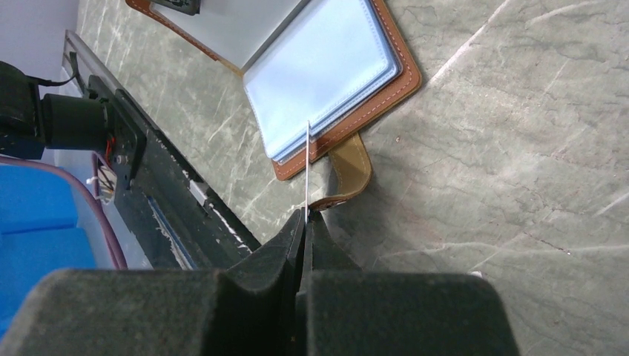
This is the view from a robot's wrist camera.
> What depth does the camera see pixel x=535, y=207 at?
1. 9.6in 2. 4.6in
2
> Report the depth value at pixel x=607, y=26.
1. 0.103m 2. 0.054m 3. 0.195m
1
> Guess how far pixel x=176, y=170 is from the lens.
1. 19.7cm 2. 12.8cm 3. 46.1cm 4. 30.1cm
4
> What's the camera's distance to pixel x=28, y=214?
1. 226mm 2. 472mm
2
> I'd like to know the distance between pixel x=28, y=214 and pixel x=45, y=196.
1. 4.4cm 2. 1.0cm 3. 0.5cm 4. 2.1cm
1
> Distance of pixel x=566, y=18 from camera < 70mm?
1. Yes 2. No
2
